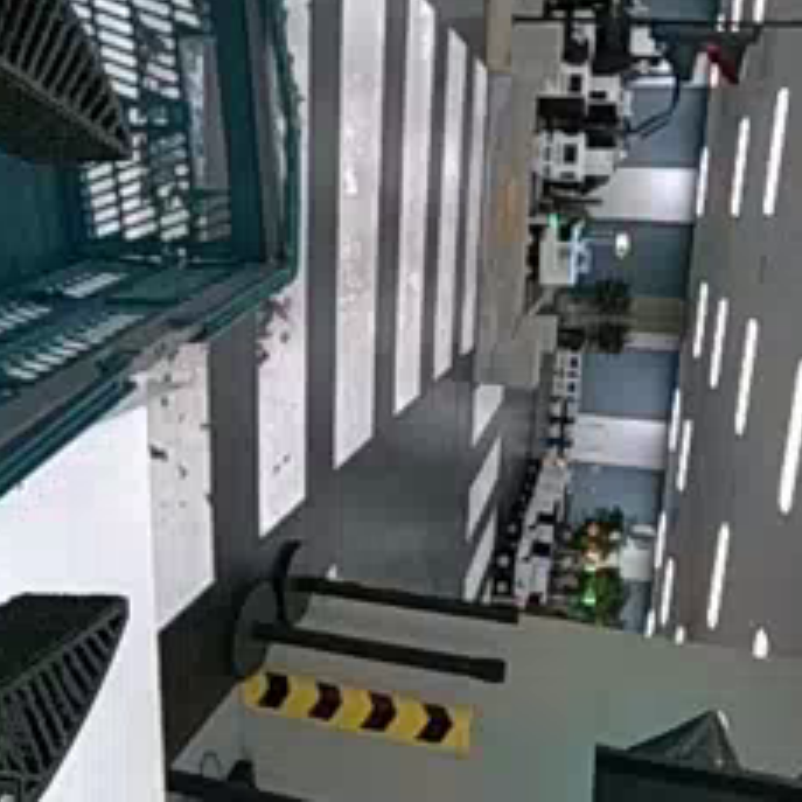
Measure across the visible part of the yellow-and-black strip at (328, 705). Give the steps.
Physical size: about 79.1 cm
Opposite edges: (243, 689), (470, 732)
Apparent size = sqrt((470 - 243)^2 + (732 - 689)^2) = 231 px
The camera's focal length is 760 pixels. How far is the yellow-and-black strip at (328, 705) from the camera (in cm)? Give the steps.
Distance = focal length * physical size / apparent size = 760 * 79.1 / 231 = 260.2 cm
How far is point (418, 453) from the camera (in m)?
4.870
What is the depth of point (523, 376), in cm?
683.6
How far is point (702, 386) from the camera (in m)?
11.172
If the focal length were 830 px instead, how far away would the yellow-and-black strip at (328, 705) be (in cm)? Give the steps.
Distance = focal length * physical size / apparent size = 830 * 79.1 / 231 = 284.2 cm
